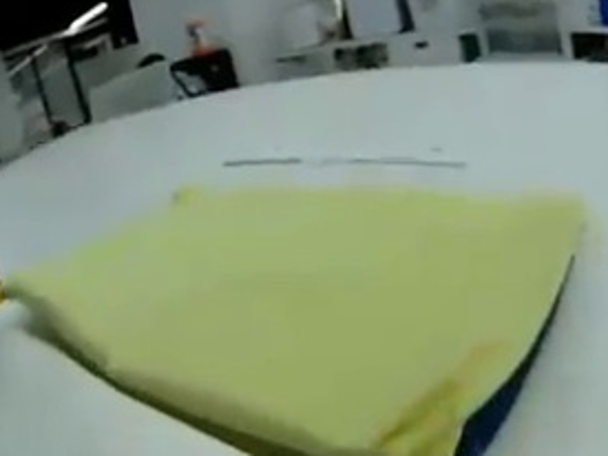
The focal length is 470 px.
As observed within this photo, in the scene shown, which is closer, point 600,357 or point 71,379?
point 600,357

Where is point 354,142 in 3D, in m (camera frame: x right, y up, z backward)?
(0.054, 0.092, -0.499)

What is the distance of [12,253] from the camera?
467 mm

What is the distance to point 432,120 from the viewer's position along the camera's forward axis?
51.7 cm

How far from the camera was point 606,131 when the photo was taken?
0.374 metres

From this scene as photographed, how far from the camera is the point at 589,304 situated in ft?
0.591

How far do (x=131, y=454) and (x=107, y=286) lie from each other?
0.487 ft

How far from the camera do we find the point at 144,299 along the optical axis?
255mm

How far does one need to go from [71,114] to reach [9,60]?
1071mm

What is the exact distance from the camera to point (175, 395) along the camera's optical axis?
0.181m

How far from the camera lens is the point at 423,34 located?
86.00 inches

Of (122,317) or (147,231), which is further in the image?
(147,231)

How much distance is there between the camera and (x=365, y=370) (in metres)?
0.162

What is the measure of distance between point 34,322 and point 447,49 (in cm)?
225.2

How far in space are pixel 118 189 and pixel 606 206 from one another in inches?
21.36

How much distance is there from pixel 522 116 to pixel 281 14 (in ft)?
9.930

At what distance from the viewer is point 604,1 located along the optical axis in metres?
1.626

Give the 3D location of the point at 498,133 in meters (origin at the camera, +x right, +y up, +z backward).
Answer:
(0.188, 0.094, -0.424)

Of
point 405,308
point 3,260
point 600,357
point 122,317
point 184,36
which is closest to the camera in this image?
point 600,357

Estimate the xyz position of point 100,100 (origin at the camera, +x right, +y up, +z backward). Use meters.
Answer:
(-0.896, 0.569, -1.878)

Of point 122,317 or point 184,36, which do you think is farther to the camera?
point 184,36

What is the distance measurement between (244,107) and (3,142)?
480.9 centimetres

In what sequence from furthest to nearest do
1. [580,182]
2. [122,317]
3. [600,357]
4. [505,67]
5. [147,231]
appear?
1. [505,67]
2. [147,231]
3. [580,182]
4. [122,317]
5. [600,357]
